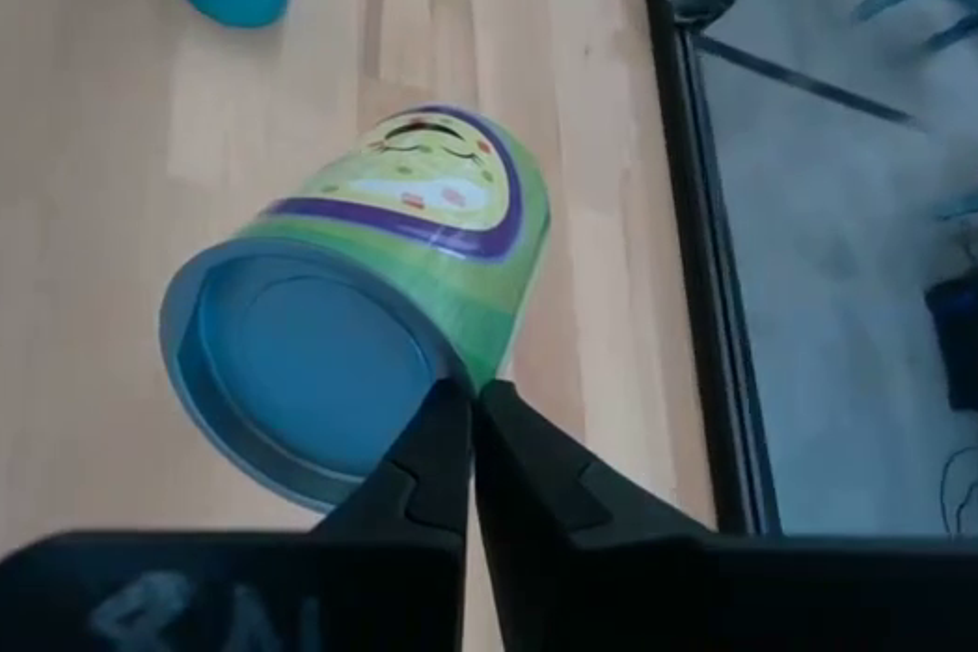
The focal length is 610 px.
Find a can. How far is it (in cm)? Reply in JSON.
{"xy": [280, 345], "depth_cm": 12.9}
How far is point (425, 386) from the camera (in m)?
0.120
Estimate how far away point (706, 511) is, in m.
0.378
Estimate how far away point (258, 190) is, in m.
0.298
